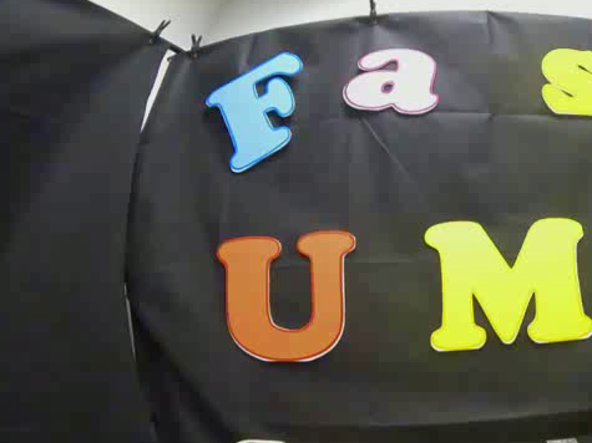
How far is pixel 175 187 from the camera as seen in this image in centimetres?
93.7

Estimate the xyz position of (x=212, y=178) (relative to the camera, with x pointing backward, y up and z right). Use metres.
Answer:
(-0.933, 0.117, -0.205)

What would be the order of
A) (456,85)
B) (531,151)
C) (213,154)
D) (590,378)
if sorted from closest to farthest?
1. (590,378)
2. (531,151)
3. (456,85)
4. (213,154)

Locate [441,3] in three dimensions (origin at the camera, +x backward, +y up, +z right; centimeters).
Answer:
(-92.9, 71.7, 30.4)

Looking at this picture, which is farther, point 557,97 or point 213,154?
point 213,154

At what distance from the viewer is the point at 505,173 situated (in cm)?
72.7

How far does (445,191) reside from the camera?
0.765 metres

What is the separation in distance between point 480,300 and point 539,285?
0.121m

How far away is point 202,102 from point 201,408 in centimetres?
82.1

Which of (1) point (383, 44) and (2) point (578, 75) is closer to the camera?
(2) point (578, 75)

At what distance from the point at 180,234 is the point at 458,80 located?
730mm

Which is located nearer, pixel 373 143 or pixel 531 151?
pixel 531 151

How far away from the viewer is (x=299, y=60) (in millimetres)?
996

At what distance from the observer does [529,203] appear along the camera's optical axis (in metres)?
0.690

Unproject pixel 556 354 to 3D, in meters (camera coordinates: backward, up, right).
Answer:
(-0.571, -0.276, 0.464)

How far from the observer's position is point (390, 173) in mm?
819

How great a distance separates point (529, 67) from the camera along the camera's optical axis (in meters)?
0.771

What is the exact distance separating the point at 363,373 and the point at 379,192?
0.414 m

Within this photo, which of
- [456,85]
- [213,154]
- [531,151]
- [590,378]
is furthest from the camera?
[213,154]

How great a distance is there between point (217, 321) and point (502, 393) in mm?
598

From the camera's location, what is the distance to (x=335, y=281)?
77.7 cm

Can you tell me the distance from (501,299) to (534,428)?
29.7 centimetres

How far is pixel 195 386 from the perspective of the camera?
78.8cm
